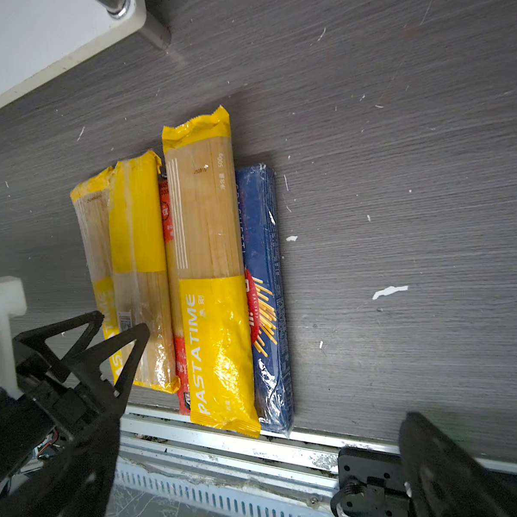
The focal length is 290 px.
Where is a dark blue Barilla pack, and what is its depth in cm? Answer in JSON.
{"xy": [256, 178], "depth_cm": 29.8}
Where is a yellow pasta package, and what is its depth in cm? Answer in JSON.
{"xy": [196, 142], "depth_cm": 29.1}
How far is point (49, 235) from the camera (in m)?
0.467
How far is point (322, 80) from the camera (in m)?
0.293
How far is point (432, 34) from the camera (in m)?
0.256
